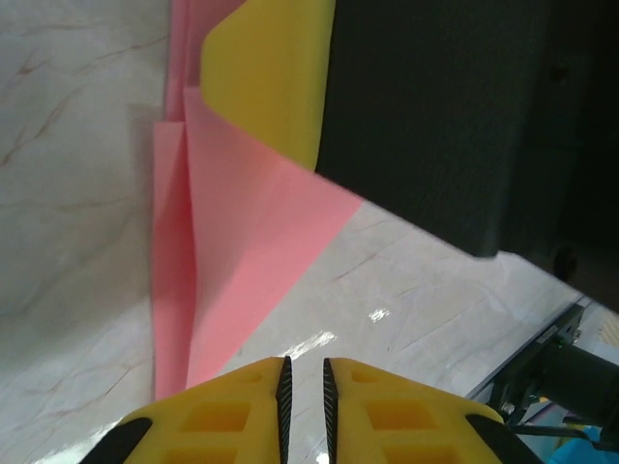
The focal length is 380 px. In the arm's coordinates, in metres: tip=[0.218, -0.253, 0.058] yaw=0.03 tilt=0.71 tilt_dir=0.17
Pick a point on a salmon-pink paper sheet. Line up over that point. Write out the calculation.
Salmon-pink paper sheet: at (244, 217)
Where the gripper would land: (220, 306)
Gap right in the picture ≈ 0.011 m
Gap up in the picture ≈ 0.029 m
Picture right, in the arm's axes = (cos(yaw), sin(yaw)) = (cos(0.03), sin(0.03)) = (1.000, 0.030)
Picture up, in the arm's axes = (-sin(yaw), cos(yaw)) = (-0.030, 1.000)
Move = gap right × picture right + gap up × picture up = 0.011 × (1.000, 0.030) + 0.029 × (-0.030, 1.000) = (0.010, 0.029) m
Target = tip + move = (0.218, -0.253) + (0.010, 0.029) = (0.228, -0.224) m
Length of the move = √(0.010² + 0.029²) = 0.031 m
Lined up to begin with (within 0.02 m)? 0.031 ≥ 0.02, so no
